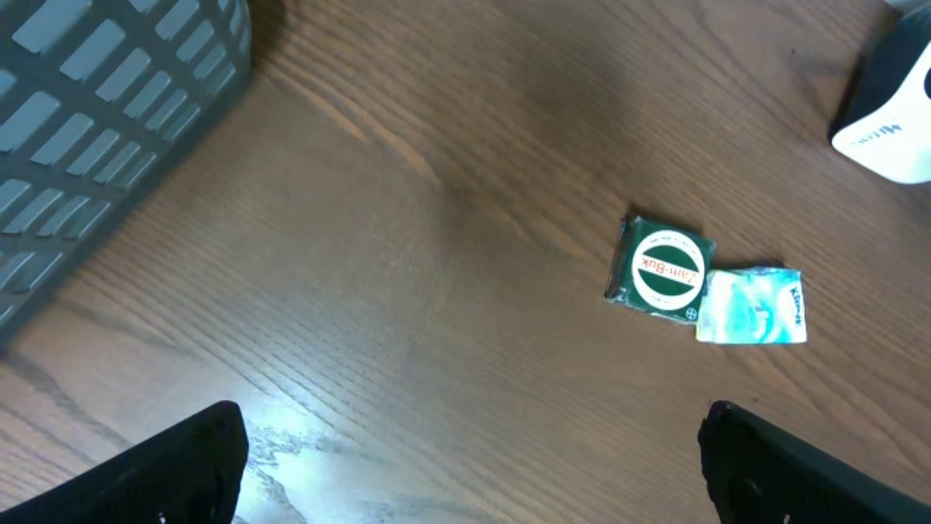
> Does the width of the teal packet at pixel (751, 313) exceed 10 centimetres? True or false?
False.
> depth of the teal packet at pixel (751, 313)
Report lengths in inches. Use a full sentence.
The camera is separated from the teal packet at pixel (751, 313) by 13.1 inches.
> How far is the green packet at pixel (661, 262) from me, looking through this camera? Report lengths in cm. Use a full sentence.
The z-distance from the camera to the green packet at pixel (661, 262) is 33.1 centimetres.
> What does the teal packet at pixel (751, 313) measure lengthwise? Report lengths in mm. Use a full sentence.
The longest measurement of the teal packet at pixel (751, 313) is around 76 millimetres.
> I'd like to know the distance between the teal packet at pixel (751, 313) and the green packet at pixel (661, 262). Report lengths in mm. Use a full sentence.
In the real scene, the teal packet at pixel (751, 313) and the green packet at pixel (661, 262) are separated by 74 millimetres, point to point.
